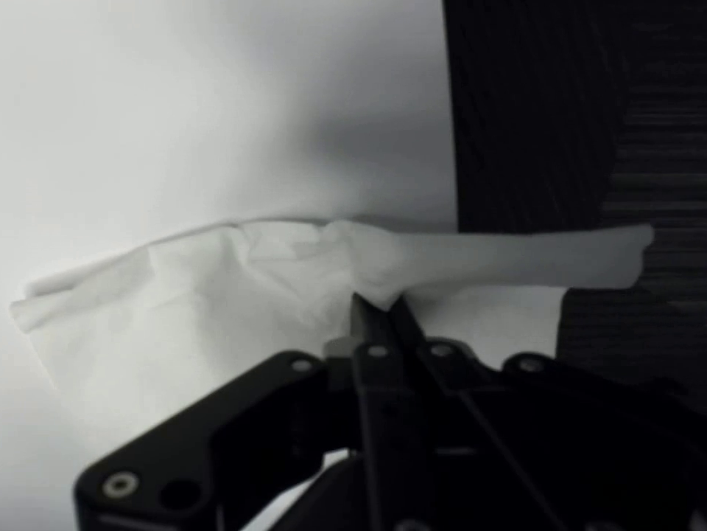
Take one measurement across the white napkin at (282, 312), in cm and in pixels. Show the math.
Actual size: about 19.1 cm
Endpoints: (44, 365), (651, 232)
Apparent size = sqrt((651 - 44)^2 + (365 - 232)^2) = 621 px
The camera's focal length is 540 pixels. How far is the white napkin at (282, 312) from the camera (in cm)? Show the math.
Depth = focal length * actual size / apparent size = 540 * 19.1 / 621 = 16.6 cm
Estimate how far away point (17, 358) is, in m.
0.18
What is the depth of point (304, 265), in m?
0.17
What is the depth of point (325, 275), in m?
0.17
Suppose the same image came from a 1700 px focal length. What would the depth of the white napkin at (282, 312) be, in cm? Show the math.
Depth = focal length * actual size / apparent size = 1700 * 19.1 / 621 = 52.3 cm
